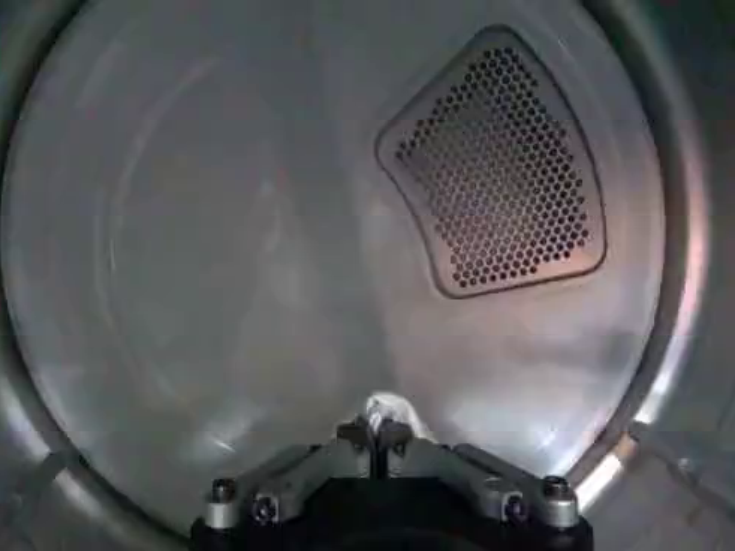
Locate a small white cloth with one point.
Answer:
(386,412)

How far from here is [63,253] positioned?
0.417 metres

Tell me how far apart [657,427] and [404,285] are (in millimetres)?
255

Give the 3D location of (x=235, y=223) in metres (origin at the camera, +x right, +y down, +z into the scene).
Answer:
(-0.120, -0.047, 0.444)

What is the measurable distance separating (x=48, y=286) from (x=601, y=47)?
0.515m

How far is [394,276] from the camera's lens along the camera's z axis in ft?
1.516

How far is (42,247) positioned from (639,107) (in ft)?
1.728

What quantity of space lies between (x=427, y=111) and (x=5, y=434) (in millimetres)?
457

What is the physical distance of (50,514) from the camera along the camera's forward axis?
15.48 inches

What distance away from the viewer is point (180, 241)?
1.446 ft

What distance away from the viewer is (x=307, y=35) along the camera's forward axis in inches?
16.52

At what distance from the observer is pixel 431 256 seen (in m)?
0.459

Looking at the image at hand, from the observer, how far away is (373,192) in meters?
0.453

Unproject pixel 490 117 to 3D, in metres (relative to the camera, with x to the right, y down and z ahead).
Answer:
(0.107, -0.138, 0.438)

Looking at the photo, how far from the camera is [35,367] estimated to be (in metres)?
0.424
